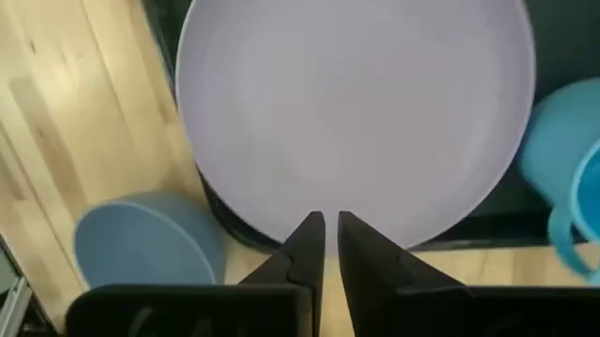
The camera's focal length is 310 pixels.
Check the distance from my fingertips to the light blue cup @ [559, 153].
The light blue cup @ [559, 153] is 158 mm away.

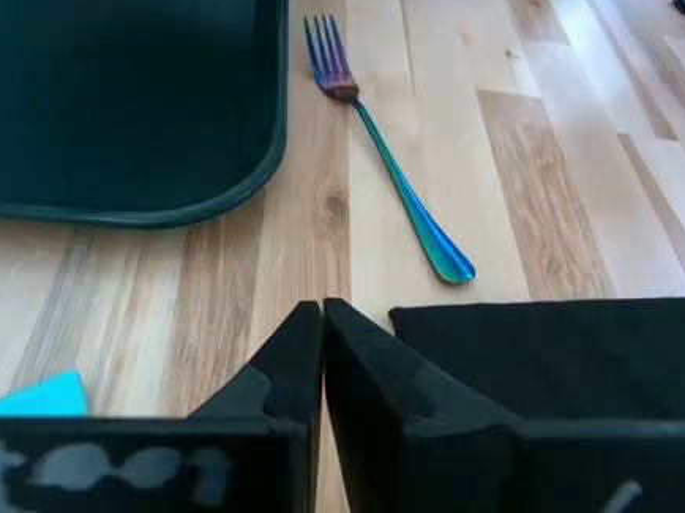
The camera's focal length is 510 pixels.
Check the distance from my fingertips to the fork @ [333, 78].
The fork @ [333, 78] is 242 mm away.

